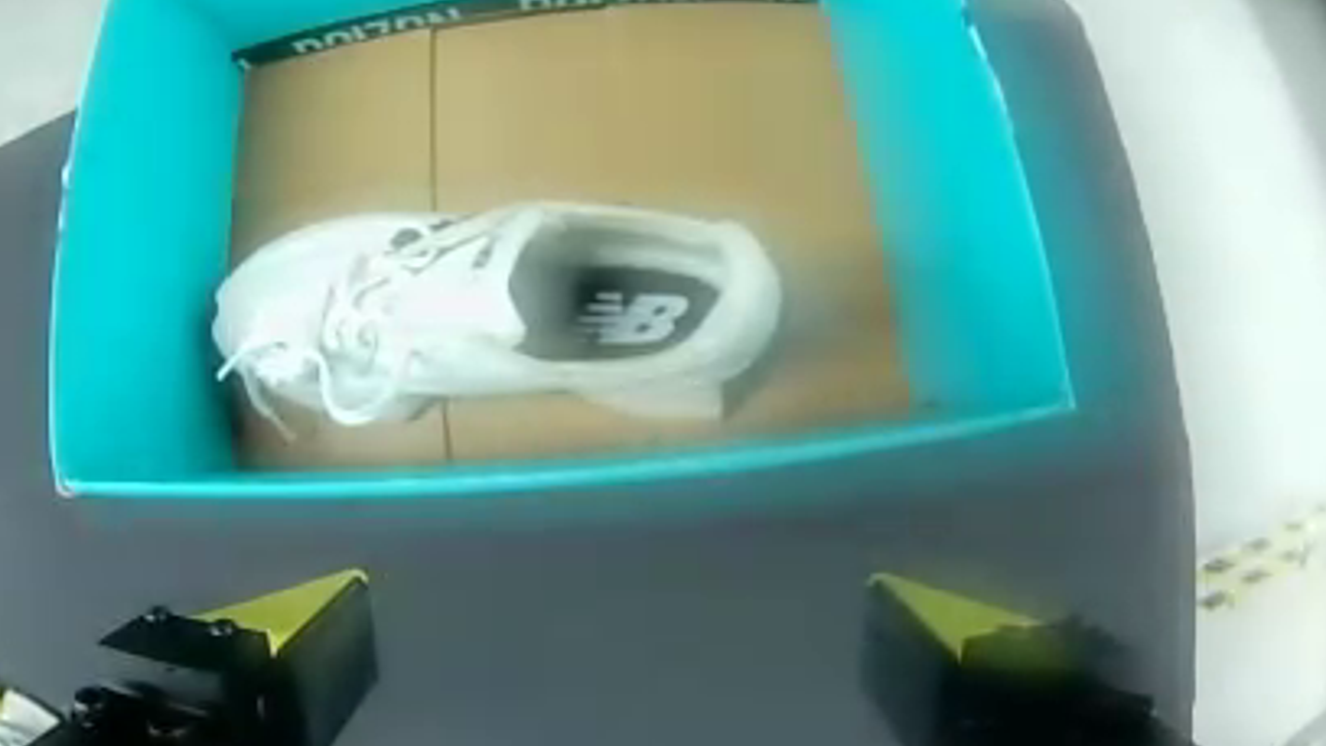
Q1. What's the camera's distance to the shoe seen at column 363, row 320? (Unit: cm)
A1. 28

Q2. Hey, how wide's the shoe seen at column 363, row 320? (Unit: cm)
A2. 7

